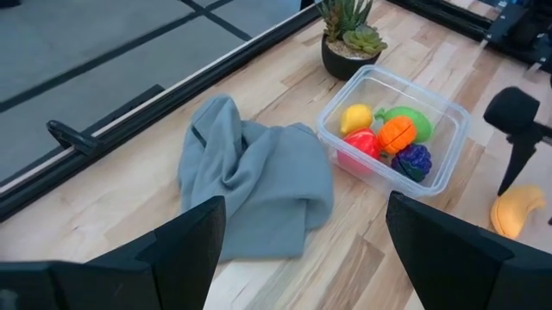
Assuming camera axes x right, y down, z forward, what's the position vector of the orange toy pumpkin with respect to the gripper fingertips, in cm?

[14.5, -5.0, 25.4]

